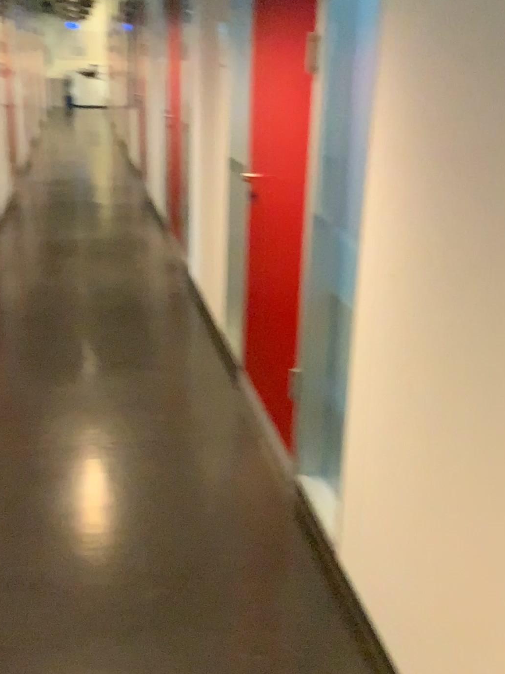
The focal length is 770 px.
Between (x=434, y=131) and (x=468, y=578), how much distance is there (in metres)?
0.95

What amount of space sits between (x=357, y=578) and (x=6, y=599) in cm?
105

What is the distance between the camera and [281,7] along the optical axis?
303 centimetres

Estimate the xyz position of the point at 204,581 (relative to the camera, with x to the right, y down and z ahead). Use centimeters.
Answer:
(-15, 76, 243)

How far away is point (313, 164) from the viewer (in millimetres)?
2543

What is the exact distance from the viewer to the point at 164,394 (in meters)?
3.72

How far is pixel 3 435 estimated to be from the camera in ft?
10.7

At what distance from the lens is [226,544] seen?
103 inches

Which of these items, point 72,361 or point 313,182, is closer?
point 313,182

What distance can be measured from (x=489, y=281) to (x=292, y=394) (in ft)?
4.97

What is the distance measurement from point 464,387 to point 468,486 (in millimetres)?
203

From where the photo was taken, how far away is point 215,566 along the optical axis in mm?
2499

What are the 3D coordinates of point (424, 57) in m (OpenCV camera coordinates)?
(0.38, -0.62, 1.72)

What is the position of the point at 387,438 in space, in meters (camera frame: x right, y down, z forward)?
(0.35, 0.27, 2.06)

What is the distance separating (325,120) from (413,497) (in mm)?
1228

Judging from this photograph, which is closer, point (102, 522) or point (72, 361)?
point (102, 522)

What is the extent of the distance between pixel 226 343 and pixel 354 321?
7.04 ft

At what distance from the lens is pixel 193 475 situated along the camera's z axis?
3038 mm

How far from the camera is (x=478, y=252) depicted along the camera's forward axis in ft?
5.00

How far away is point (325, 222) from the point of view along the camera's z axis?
8.47 ft
